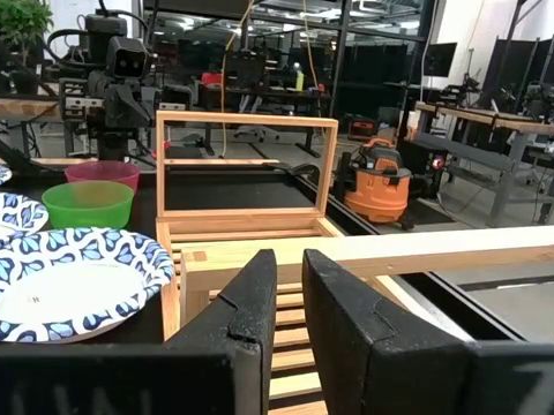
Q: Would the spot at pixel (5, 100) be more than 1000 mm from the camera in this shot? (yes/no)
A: Yes
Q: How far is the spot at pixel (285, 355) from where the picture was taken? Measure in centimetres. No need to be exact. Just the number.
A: 31
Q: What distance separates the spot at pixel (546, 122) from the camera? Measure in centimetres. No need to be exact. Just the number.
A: 347
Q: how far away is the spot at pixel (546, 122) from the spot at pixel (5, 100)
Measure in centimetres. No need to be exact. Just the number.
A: 412
